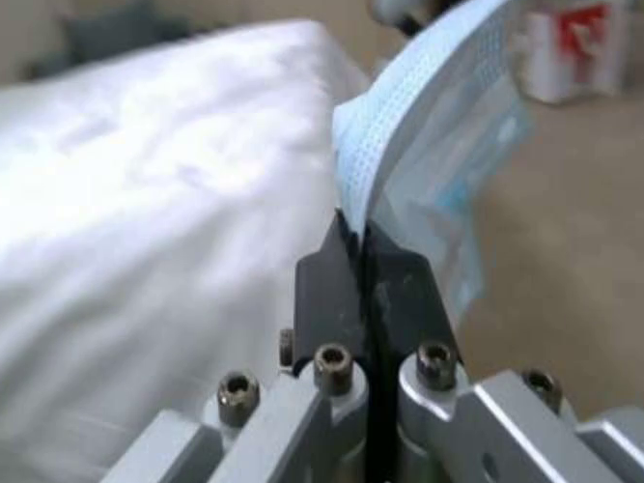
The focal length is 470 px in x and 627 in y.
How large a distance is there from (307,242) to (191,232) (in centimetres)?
10.5

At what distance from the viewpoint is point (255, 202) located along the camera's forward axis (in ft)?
1.374

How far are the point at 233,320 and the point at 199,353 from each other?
0.107 ft

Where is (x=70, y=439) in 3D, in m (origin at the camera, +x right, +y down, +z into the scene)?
(-0.209, 0.123, 0.382)

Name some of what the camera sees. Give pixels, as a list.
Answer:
- mask (437,119)

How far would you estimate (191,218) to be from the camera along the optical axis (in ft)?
1.361

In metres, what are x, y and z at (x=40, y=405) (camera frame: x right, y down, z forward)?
(-0.233, 0.101, 0.379)

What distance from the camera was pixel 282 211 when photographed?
407 millimetres

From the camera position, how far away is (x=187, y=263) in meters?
0.387

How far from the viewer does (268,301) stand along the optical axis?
1.186ft

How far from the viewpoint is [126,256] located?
15.56 inches

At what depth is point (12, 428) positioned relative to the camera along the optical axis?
38.5 cm

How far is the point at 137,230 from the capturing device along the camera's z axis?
16.16 inches

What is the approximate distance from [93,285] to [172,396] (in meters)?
0.100
